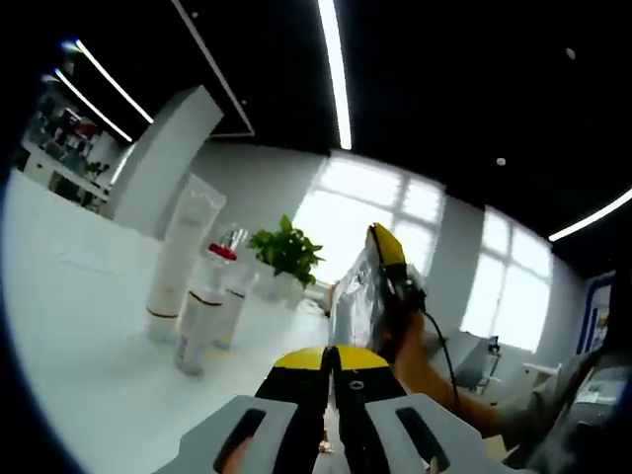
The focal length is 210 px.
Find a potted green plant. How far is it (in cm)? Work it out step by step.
Position in the image: (286, 249)
Opposite edges: (276, 231), (306, 286)
Span in pixels = sqrt((306 - 276)^2 + (286 - 231)^2) = 63 px
True span ≈ 29.6 cm
Depth = focal length * true span / span in pixels = 210 * 29.6 / 63 = 98.7 cm
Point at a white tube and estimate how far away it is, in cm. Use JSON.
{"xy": [198, 206], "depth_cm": 19.5}
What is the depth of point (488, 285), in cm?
203.6
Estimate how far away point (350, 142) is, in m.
2.236
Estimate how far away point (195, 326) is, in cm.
15.3
